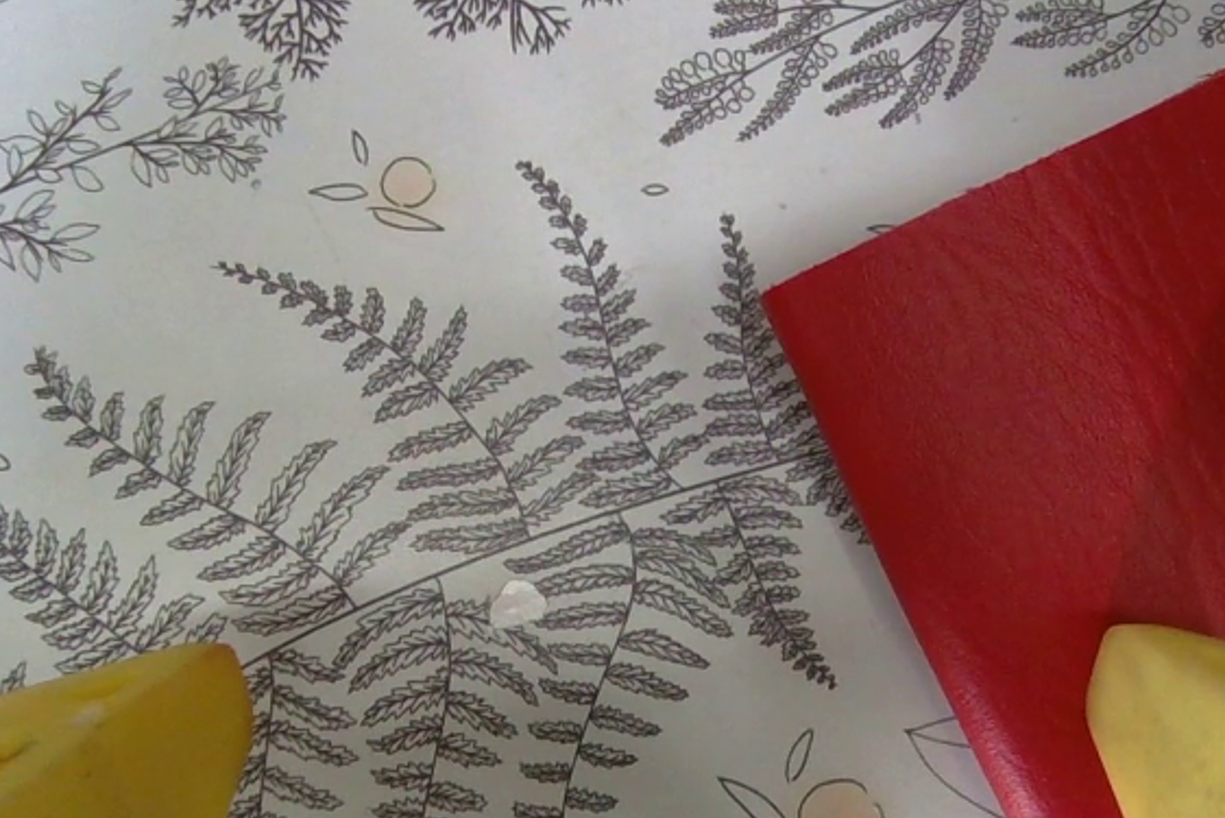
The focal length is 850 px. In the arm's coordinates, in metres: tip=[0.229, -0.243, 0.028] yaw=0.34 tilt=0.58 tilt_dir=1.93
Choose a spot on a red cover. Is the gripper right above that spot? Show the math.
Red cover: pixel (1069, 376)
Spot straight below the gripper: (670, 651)
Offset right in the picture ≈ 0.046 m
Offset up in the picture ≈ 0.032 m
Picture right, in the arm's axes = (cos(yaw), sin(yaw)) = (cos(0.34), sin(0.34)) = (0.943, 0.333)
Picture up, in the arm's axes = (-sin(yaw), cos(yaw)) = (-0.333, 0.943)
Move = offset right × picture right + offset up × picture up = 0.046 × (0.943, 0.333) + 0.032 × (-0.333, 0.943) = (0.033, 0.045) m
Target = tip + move = (0.229, -0.243) + (0.033, 0.045) = (0.262, -0.198) m
Length of the move = √(0.033² + 0.045²) = 0.056 m
Lined up (within 0.02 m)? 0.056 ≥ 0.02, so no
